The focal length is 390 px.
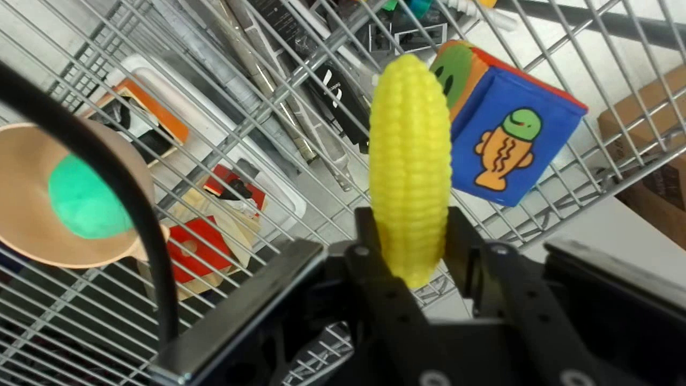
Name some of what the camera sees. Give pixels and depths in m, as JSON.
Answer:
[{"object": "corn", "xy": [410, 161], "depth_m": 0.149}, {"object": "bowl", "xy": [24, 172], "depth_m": 0.281}]

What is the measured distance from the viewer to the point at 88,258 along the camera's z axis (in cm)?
29.2

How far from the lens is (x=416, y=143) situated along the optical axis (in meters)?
0.147

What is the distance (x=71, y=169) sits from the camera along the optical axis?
0.962 feet

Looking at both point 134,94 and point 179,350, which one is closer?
point 179,350

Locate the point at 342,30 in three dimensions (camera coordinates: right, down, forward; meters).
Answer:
(0.000, -0.118, 0.286)

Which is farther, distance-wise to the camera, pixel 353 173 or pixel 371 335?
pixel 353 173

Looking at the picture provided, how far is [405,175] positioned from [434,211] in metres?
0.019

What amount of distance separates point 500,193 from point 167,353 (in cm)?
25.0

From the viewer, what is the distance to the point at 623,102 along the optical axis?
3.489ft

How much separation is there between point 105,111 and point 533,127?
660 mm

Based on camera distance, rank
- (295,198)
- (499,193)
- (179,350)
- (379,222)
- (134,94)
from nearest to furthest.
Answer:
1. (179,350)
2. (379,222)
3. (499,193)
4. (134,94)
5. (295,198)

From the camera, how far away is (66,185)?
29.4cm

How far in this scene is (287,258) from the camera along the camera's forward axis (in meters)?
0.119

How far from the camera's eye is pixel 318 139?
0.876m

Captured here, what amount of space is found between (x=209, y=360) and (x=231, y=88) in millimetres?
813

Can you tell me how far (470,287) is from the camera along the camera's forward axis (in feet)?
0.454

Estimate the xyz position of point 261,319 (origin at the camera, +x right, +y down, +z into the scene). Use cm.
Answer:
(-1.9, 3.0, 9.3)
